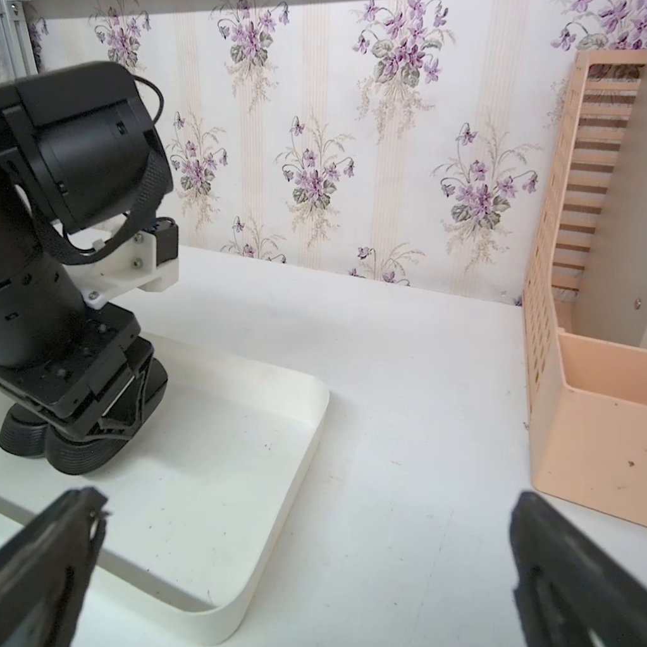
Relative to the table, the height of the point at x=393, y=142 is 17.3 centimeters.
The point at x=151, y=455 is 0.0 centimeters above the table.
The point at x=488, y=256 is 4.1 centimeters above the table.
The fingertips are 18.4 centimeters off the table.
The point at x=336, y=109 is 21.0 centimeters above the table.
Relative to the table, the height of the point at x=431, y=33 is 29.4 centimeters.
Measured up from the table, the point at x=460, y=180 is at 13.2 centimeters.
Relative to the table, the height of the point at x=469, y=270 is 1.8 centimeters.
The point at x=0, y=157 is 23.5 centimeters above the table.
